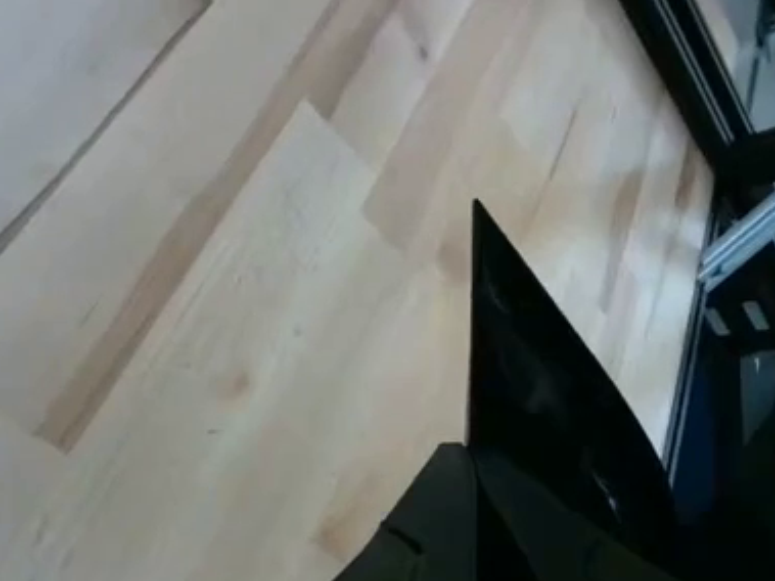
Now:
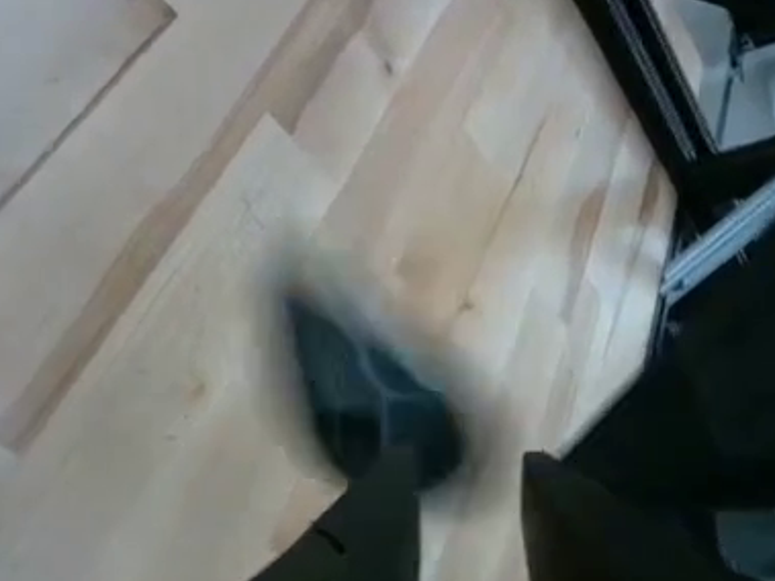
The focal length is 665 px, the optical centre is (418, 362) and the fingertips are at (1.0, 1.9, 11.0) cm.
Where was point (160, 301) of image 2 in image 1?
[202, 293]
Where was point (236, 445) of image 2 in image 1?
[280, 437]
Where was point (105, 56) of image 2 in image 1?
[141, 44]
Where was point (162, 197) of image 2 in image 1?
[201, 188]
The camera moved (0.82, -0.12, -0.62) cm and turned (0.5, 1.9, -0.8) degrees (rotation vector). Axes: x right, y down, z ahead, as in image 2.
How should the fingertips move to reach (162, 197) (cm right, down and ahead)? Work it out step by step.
Match in image 1: (201, 188)
Lens distortion: small
With the camera's turn undone = (201, 188) rotated by (-0.5, -1.9, 0.8) degrees = (179, 189)
Shift in x = 179 − 162 = 17 px
Pixels from centre = 179 − 418 = -239 px
Depth = (focal length × move right − pixels from centre × move ahead) ÷ shift = (665 × 0.82 − (-239) × (-0.62)) ÷ 17 = (545.3 − 148.18) ÷ 17 = 397.12 ÷ 17 = 23.4 cm
Right of the camera = (x − centre x) × depth ÷ focal length = (162 − 418) × 23.4 ÷ 665 = -9.0 cm
Down from the camera = (y − centre y) × depth ÷ focal length = (197 − 362) × 23.4 ÷ 665 = -5.8 cm
Offset = (right, down, depth) − fingertips = (-9.0, -5.8, 23.4) − (1.0, 1.9, 11.0) = (-10.0, -7.7, 12.4) cm
Between the fingers? no
